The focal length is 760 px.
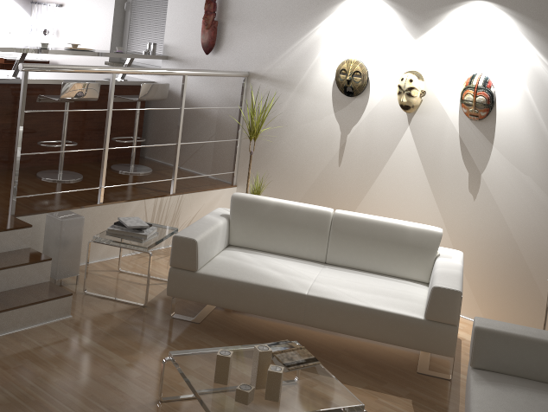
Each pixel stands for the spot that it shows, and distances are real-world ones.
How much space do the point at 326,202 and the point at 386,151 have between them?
2.43 ft

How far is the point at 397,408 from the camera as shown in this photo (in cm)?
431

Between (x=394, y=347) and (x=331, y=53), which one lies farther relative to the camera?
(x=331, y=53)

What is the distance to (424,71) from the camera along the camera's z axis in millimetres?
5681

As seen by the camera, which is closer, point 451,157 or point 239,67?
point 451,157

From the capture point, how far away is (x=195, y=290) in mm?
4868

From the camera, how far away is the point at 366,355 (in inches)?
194

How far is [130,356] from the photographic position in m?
4.51

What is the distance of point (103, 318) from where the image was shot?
4.97m

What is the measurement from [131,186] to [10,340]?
2.21 m

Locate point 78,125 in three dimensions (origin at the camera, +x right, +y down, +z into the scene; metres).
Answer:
(-1.83, -0.75, 7.04)

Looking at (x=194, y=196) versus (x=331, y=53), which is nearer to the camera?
(x=331, y=53)

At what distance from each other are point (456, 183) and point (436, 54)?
0.96 metres

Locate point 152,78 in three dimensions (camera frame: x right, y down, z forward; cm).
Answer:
(-124, -129, 762)

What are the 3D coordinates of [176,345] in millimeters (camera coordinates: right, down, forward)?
(-577, 807, 4717)

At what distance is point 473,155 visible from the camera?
5531 millimetres

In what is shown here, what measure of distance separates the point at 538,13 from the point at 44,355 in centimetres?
380

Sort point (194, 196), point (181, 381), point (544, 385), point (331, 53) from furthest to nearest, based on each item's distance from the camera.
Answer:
point (194, 196) > point (331, 53) > point (181, 381) > point (544, 385)

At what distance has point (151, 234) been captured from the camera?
5.31 m

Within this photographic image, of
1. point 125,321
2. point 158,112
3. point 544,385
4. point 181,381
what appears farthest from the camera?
point 158,112

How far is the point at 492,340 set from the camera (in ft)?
12.9

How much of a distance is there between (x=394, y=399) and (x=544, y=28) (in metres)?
2.61

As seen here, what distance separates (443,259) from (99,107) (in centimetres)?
372
